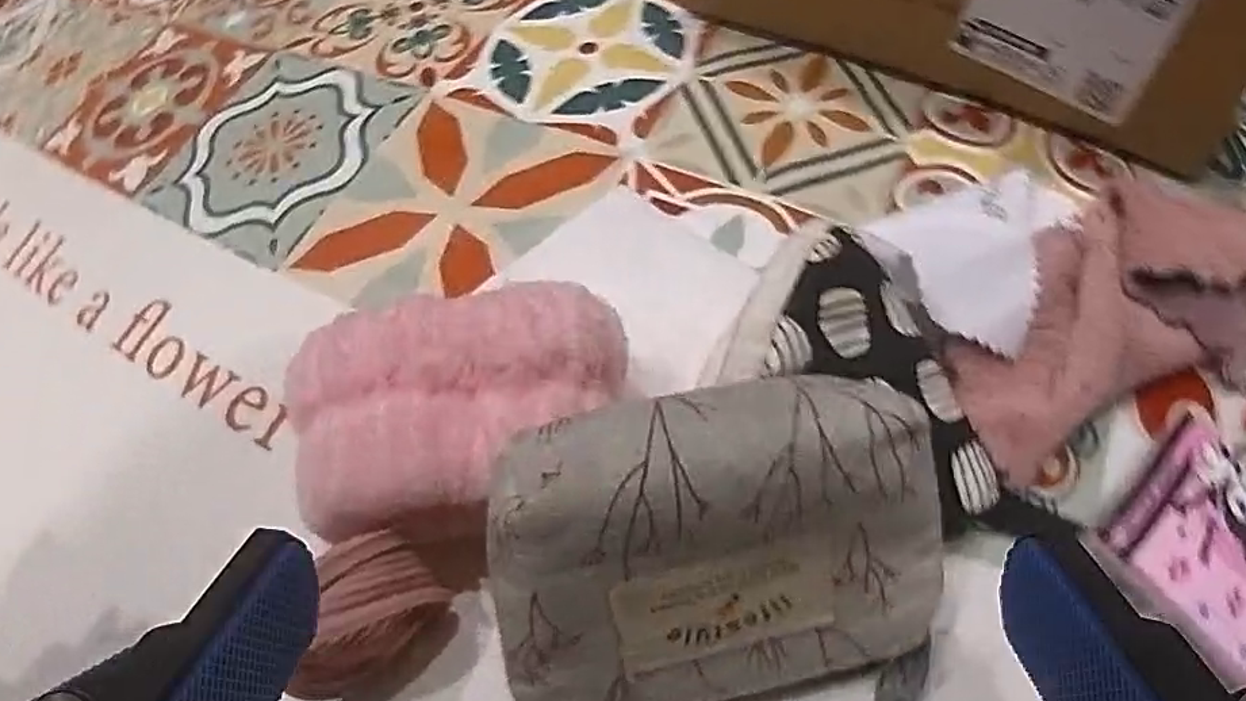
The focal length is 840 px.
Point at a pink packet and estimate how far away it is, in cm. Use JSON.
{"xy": [1222, 556], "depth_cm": 16.8}
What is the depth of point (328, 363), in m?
0.187
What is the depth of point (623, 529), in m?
0.149
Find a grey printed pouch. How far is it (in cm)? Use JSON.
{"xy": [714, 570], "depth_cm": 16.2}
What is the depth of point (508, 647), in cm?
16.0
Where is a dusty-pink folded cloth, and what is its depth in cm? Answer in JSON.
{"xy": [372, 611], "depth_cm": 16.6}
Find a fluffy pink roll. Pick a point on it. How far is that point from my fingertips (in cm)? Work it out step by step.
Where the fingertips would meet: at (664, 520), depth ≈ 12.9 cm
Fluffy pink roll: at (451, 421), depth ≈ 18.0 cm
Forward = object depth - fingertip depth = 18.0 - 12.9 = 5.1 cm
Right of the fingertips ≈ -4.7 cm
Down from the fingertips ≈ -0.7 cm
Distance = √(forward² + right² + down²) = √(5.1² + (-4.7)² + (-0.7)²) = 7.0 cm
